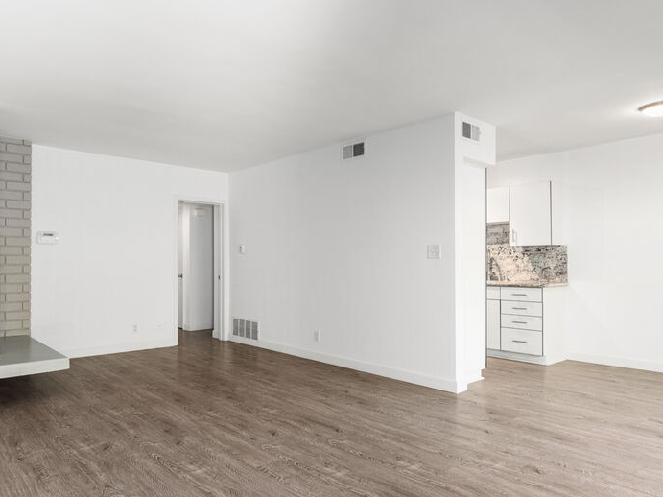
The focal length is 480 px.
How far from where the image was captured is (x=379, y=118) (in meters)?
4.90

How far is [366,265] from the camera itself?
5.54m

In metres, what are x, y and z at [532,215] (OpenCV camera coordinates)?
(2.50, -0.41, 6.60)

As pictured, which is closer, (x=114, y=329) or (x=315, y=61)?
(x=315, y=61)

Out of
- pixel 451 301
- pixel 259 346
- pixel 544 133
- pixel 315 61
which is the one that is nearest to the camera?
pixel 315 61

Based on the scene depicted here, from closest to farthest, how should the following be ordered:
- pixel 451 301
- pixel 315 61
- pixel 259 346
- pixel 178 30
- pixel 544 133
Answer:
pixel 178 30 → pixel 315 61 → pixel 451 301 → pixel 544 133 → pixel 259 346

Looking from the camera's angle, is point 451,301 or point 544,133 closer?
point 451,301

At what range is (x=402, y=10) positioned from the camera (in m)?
2.81

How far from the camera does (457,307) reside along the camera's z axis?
478 cm

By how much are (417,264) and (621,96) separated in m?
2.19

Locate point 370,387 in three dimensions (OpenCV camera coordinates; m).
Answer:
(0.36, 1.37, 4.83)

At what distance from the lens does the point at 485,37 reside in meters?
3.22

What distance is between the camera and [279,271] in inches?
258

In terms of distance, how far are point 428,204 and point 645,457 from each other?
2618 mm

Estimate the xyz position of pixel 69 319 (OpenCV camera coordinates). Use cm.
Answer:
(-324, 88, 553)

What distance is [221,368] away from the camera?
5.33 meters

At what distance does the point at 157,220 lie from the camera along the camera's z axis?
644cm

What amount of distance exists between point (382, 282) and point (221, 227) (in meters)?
3.08

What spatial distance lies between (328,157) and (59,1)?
3831 mm

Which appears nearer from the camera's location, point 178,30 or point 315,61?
point 178,30

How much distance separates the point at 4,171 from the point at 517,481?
5.68 metres

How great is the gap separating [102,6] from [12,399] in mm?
3352

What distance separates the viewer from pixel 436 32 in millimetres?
3104
